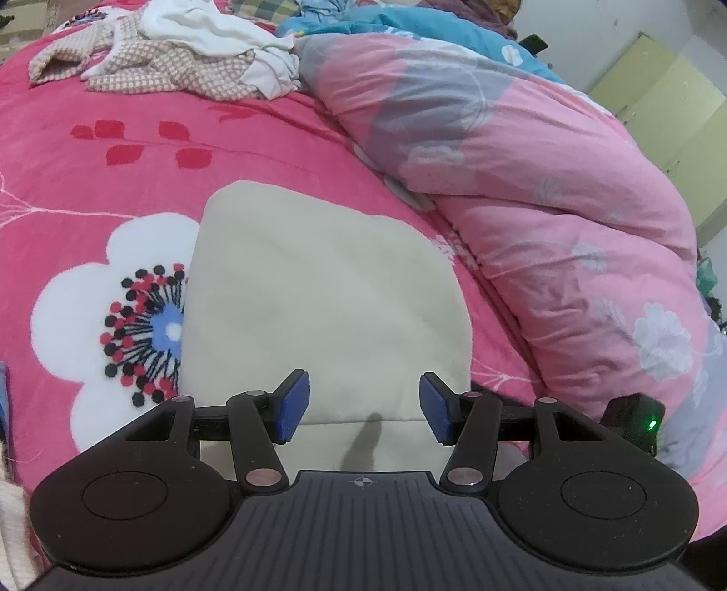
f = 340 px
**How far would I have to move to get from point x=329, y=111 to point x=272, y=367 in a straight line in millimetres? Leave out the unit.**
502

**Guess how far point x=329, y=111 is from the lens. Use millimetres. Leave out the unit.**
536

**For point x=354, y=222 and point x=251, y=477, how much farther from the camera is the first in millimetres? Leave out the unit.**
231

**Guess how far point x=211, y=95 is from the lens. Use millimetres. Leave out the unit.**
411

